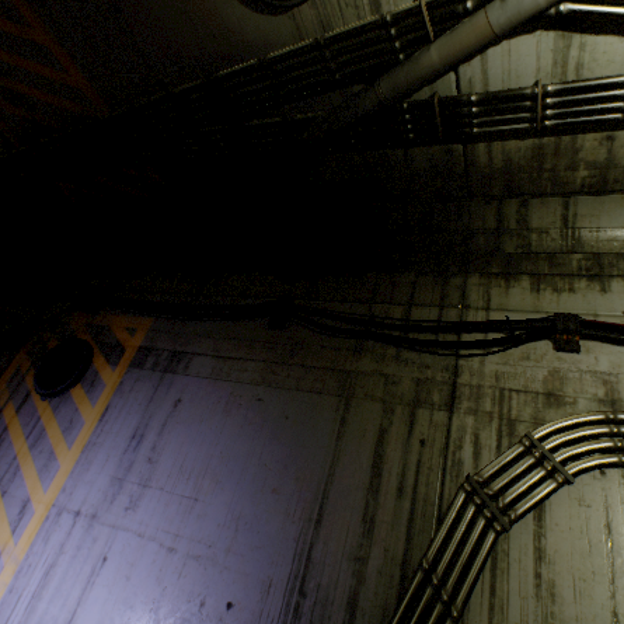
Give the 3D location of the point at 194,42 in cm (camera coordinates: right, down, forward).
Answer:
(-111, -256, 411)

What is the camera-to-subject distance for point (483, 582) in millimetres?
3364

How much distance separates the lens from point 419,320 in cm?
465

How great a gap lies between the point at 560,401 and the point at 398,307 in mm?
1770

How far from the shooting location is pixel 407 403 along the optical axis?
4.27 meters

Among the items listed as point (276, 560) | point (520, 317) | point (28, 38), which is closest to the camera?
point (276, 560)

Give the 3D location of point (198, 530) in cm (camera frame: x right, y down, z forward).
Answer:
(-102, 197, 431)

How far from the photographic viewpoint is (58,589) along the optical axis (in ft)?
14.7

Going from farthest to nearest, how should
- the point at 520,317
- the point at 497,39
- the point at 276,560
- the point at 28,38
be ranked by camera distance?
the point at 28,38, the point at 520,317, the point at 276,560, the point at 497,39

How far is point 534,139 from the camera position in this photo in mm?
3959

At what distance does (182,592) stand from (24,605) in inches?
65.3

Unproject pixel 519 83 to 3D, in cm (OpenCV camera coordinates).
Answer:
(175, -193, 356)

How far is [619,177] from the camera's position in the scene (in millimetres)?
4047

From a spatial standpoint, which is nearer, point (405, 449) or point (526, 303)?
point (405, 449)

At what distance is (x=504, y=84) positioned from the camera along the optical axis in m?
3.61

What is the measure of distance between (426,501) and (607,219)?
3.29 metres

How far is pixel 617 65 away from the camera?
323 cm

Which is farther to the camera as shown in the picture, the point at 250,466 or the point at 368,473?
the point at 250,466

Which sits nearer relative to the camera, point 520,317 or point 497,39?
point 497,39

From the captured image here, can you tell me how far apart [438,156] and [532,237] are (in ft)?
4.51

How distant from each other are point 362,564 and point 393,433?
3.43 feet

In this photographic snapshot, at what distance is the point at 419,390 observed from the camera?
429cm

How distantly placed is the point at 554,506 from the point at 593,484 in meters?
0.34
